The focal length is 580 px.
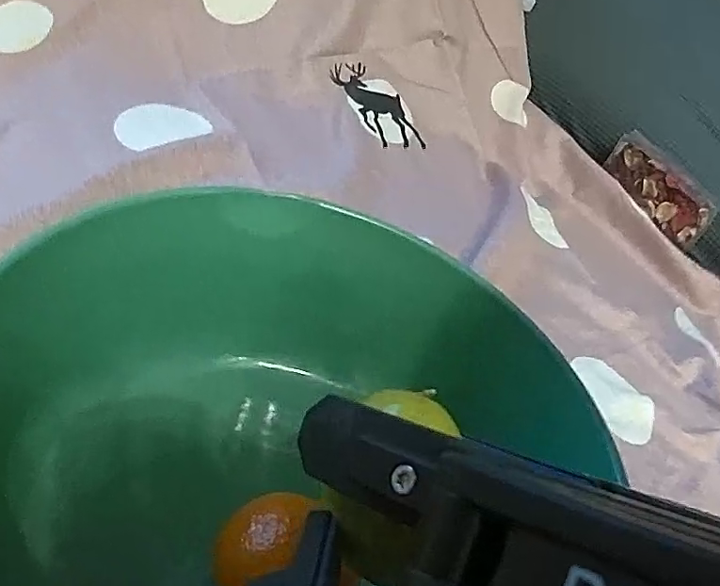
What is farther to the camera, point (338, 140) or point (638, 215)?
point (638, 215)

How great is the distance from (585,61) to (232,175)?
0.45m

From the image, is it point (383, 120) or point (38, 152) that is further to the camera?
point (383, 120)

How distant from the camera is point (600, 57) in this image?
58.2 centimetres

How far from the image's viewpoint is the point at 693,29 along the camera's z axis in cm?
58.5

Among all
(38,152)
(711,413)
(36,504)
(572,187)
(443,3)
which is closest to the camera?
(36,504)

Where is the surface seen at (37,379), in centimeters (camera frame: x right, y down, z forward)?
(-10.5, 2.4, 16.6)

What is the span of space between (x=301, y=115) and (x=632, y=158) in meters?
0.33

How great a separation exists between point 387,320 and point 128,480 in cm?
11.5

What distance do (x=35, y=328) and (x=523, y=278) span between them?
31.8cm

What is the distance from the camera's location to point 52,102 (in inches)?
13.36

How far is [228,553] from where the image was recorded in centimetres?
14.2

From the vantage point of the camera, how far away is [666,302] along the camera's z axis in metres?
0.47

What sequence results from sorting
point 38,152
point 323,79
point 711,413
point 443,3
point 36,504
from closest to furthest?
point 36,504, point 38,152, point 711,413, point 323,79, point 443,3

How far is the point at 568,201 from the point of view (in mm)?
553

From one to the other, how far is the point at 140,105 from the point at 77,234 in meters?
0.24

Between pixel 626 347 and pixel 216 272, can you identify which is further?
pixel 626 347

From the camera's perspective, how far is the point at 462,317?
0.22m

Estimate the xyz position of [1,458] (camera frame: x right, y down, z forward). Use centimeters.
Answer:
(-11.2, 4.6, 14.8)

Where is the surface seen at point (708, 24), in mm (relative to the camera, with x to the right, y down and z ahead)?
(429, -365, 587)

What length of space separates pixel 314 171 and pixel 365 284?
0.18 meters

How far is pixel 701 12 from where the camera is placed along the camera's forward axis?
595 mm

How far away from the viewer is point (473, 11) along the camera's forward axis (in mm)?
538
